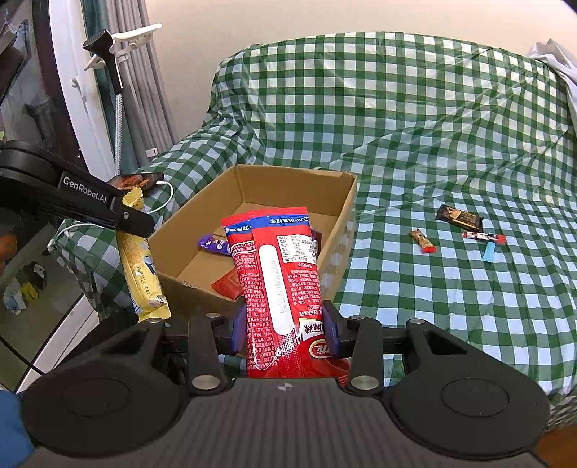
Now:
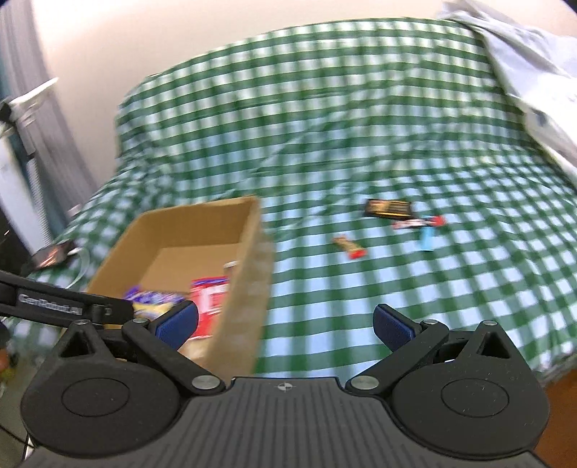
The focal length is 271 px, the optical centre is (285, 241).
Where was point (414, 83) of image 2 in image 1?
[498, 111]
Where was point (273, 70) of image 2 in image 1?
[377, 68]
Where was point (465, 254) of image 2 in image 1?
[519, 274]
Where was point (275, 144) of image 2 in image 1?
[368, 136]
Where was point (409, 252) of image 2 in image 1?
[474, 259]
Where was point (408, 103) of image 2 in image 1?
[491, 128]
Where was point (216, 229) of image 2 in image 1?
[306, 197]
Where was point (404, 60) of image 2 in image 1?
[494, 88]
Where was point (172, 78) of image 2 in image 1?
[280, 51]
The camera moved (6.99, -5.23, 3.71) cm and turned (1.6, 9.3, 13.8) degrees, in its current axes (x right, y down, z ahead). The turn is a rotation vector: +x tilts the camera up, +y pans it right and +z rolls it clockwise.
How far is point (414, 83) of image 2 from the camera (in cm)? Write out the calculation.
In image 1: (498, 111)
Lens distortion: too large to triangulate
Depth by eye ≈ 59.2 cm
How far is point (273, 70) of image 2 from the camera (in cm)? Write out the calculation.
In image 1: (377, 68)
Lens distortion: too large to triangulate
Depth by eye ≈ 62.5 cm
